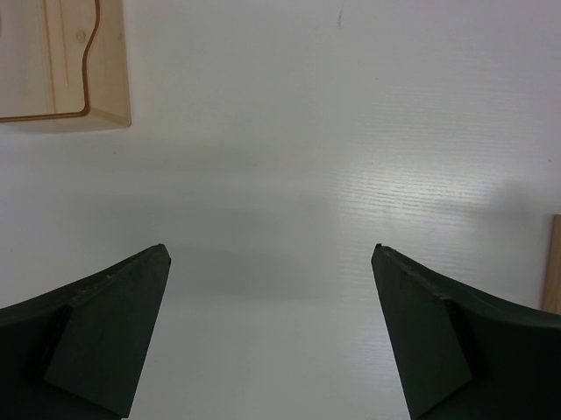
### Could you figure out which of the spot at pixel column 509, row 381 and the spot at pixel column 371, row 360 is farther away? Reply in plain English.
The spot at pixel column 371, row 360 is the farther one.

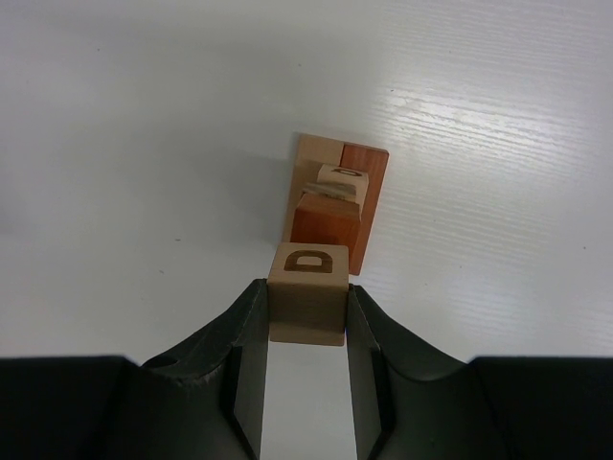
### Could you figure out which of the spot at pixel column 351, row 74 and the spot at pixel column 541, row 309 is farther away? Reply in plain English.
The spot at pixel column 541, row 309 is the farther one.

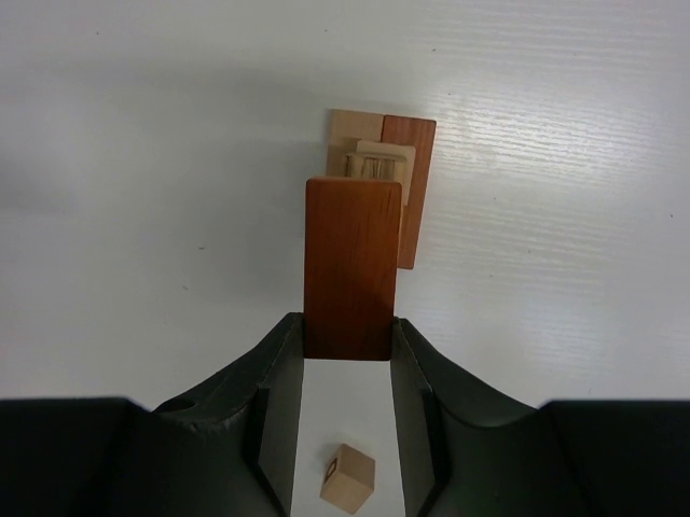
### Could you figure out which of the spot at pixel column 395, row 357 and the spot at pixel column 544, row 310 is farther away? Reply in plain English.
The spot at pixel column 544, row 310 is the farther one.

